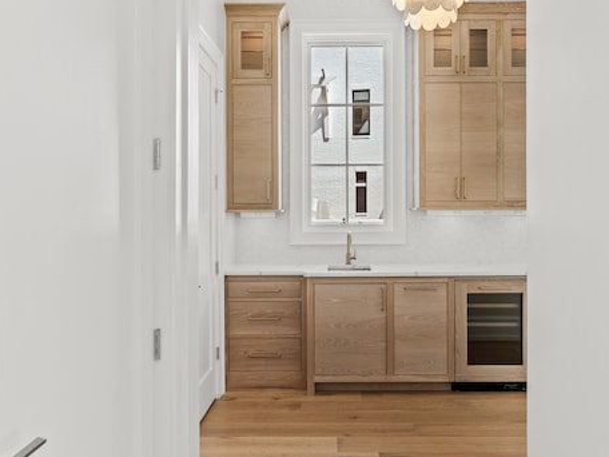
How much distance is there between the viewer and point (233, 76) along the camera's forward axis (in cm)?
450

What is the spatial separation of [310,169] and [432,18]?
1697 mm

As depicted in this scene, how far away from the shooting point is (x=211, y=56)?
160 inches

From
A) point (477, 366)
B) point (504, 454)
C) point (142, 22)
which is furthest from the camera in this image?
point (477, 366)

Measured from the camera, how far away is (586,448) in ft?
6.02

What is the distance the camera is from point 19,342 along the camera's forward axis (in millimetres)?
1231

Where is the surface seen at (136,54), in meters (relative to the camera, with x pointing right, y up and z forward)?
(-0.50, 0.52, 1.92)

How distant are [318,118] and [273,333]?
1707mm

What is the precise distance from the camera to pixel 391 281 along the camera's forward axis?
4.31 m

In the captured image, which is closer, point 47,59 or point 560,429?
point 47,59

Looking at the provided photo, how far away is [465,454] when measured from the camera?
3200mm

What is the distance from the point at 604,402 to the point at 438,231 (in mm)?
3256

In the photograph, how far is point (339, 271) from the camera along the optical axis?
433 centimetres

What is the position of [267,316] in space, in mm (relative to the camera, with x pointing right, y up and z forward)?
(-252, -605, 4405)

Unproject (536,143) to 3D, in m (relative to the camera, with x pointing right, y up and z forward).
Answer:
(0.86, 0.31, 2.30)

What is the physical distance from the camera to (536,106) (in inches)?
90.1

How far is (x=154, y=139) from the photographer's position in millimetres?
1980

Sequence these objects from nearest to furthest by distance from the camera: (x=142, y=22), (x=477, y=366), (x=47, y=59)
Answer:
(x=47, y=59)
(x=142, y=22)
(x=477, y=366)

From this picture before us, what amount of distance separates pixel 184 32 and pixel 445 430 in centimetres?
262

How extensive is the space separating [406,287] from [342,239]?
81 cm

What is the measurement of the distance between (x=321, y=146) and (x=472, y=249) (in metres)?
1.44

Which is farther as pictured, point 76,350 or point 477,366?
point 477,366
